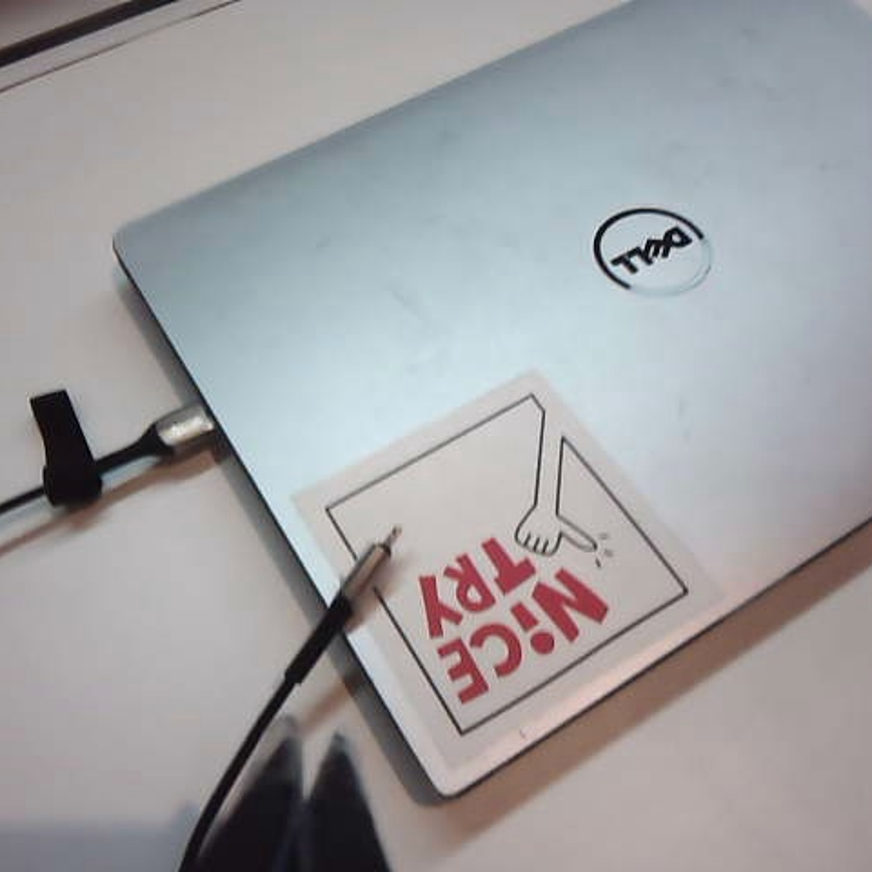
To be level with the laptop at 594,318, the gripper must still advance 19.9 cm.
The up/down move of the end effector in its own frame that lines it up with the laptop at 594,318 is 2.0 cm down.
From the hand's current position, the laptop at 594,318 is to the right.
